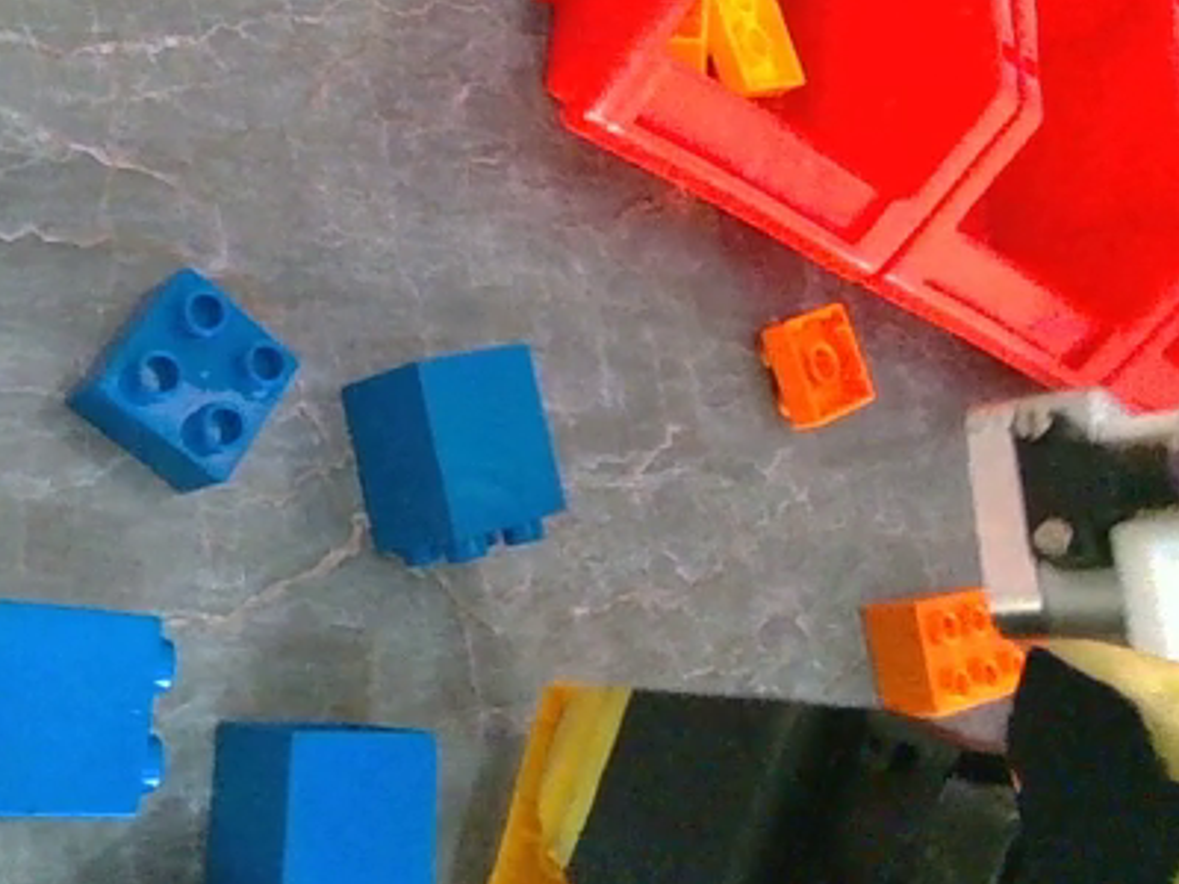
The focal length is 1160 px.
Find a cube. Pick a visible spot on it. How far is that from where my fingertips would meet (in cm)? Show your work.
Where the fingertips would meet: at (436, 705), depth ≈ 9.4 cm
Cube: at (458, 478), depth ≈ 24.1 cm
Forward = object depth - fingertip depth = 24.1 - 9.4 = 14.7 cm
Right of the fingertips ≈ 0.6 cm
Down from the fingertips ≈ 0.7 cm
Straight-line distance = sqrt(forward^2 + right^2 + down^2) = sqrt(14.7^2 + 0.6^2 + 0.7^2) = 14.7 cm
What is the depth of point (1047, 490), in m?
0.189
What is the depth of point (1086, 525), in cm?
18.4
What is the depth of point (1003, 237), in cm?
44.3
